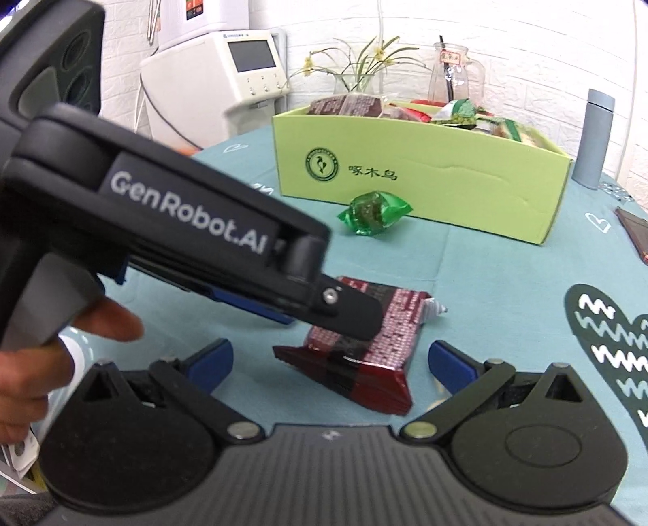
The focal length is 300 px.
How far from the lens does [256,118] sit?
31.03 inches

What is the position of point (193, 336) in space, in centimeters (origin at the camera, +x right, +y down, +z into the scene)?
(-8.8, 4.3, 17.2)

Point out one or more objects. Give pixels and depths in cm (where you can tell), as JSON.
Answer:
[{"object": "packet", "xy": [365, 360], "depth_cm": 12.8}, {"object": "light green box", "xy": [425, 177], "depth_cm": 25.1}, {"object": "green-wrapped snack", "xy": [373, 213], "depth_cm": 24.0}, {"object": "grey bottle", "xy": [595, 137]}, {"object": "glass jug", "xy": [454, 77]}]

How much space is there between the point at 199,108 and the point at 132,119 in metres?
0.398

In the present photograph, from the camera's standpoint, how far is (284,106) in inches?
33.03

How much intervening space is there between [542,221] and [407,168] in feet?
0.446

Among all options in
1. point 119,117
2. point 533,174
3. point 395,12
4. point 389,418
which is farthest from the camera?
point 119,117

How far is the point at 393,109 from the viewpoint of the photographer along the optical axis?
283mm

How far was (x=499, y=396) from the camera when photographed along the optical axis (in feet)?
0.239

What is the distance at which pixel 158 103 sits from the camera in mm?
743

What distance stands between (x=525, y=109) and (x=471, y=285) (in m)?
0.637

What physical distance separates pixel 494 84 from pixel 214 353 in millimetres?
782

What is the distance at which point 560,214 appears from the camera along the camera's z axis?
0.298m

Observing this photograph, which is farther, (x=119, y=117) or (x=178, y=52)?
(x=119, y=117)

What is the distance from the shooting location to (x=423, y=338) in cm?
16.9

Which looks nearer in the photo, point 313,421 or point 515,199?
point 313,421

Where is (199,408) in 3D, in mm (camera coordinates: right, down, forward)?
(-32, 33, 61)

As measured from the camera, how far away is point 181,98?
696mm
